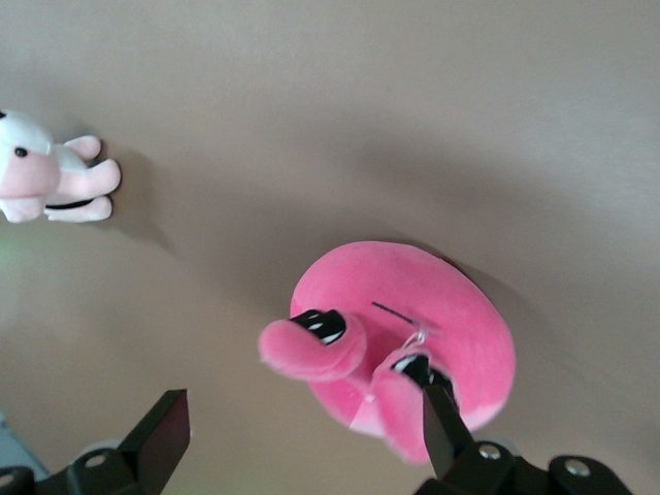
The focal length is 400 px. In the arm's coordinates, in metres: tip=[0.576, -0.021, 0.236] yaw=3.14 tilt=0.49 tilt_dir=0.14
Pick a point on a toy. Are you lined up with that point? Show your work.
Toy: pixel (388, 322)
Going straight down, the gripper lands at: (389, 315)
Error right in the picture ≈ 0.000 m
Error up in the picture ≈ -0.003 m
Picture right, in the arm's axes = (cos(yaw), sin(yaw)) = (cos(3.14), sin(3.14)) = (-1.000, 0.002)
Picture up, in the arm's axes = (-sin(yaw), cos(yaw)) = (-0.002, -1.000)
Move = error right × picture right + error up × picture up = 0.000 × (-1.000, 0.002) + (-0.003) × (-0.002, -1.000) = (0.000, 0.003) m
Target = tip + move = (0.576, -0.021) + (0.000, 0.003) = (0.576, -0.018) m
Length of the move = √(0.000² + 0.003²) = 0.003 m
Lined up (within 0.02 m)? 0.003 < 0.02, so yes
